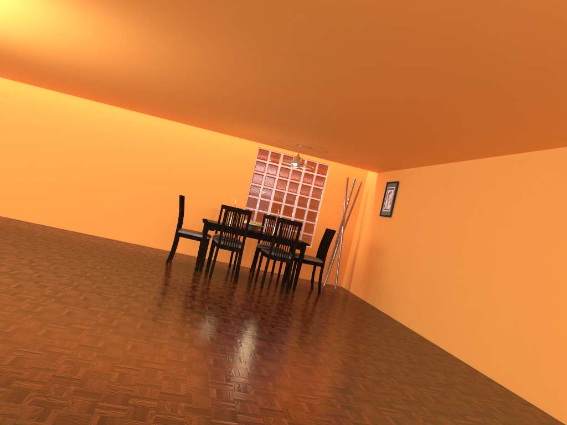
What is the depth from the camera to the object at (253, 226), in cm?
594.1
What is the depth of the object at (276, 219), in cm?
599.4
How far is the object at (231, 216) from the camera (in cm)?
581.6
